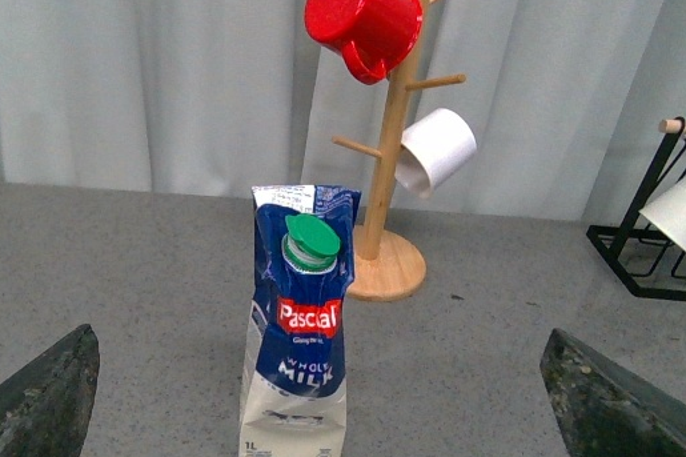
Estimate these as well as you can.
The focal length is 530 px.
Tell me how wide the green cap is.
3.1 centimeters
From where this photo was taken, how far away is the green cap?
28.7 centimeters
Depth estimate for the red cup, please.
39.1 centimeters
